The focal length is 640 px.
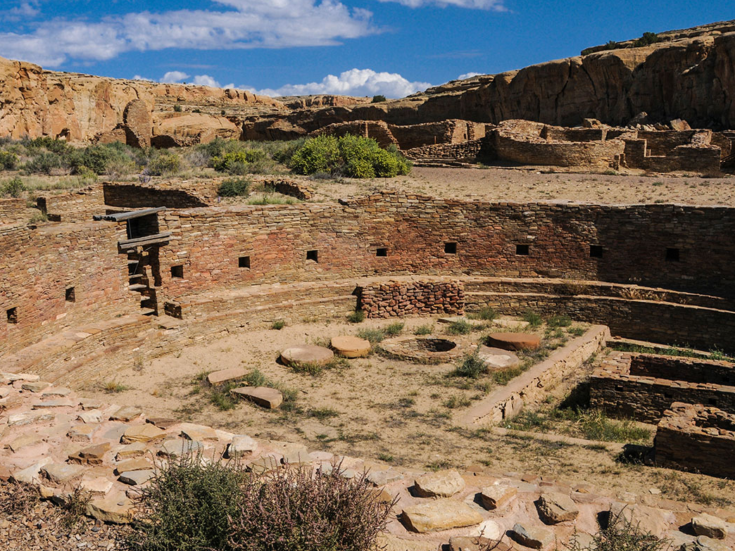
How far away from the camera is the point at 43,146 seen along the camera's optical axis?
2859 cm

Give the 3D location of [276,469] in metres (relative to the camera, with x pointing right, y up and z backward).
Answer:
(-0.86, -1.83, -6.10)

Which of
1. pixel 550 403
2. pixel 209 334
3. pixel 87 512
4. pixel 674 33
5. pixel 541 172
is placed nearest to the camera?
pixel 87 512

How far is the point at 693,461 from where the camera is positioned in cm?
818

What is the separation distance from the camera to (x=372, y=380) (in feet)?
38.4

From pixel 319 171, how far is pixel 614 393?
13351 millimetres

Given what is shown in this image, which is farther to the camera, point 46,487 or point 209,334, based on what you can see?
point 209,334

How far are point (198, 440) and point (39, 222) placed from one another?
11.6m

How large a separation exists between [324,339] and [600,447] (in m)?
6.41

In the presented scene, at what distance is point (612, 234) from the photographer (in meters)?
15.0

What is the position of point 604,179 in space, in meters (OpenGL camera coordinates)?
(7.26, 2.96, -19.70)

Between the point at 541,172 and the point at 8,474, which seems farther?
the point at 541,172

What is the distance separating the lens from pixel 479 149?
80.5 feet

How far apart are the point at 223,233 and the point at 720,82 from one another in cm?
2468

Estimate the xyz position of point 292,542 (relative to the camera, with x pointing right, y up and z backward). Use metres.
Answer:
(-0.51, -1.81, -4.38)

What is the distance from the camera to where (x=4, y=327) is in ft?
35.0

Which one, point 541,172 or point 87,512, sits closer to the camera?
point 87,512

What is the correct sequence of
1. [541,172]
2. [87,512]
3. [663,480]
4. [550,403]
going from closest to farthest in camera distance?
[87,512] < [663,480] < [550,403] < [541,172]

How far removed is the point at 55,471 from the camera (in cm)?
580

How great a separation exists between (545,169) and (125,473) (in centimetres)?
1851

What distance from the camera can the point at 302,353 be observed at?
492 inches

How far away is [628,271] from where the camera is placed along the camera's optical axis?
49.4ft

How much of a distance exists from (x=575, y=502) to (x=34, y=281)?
9.60 metres
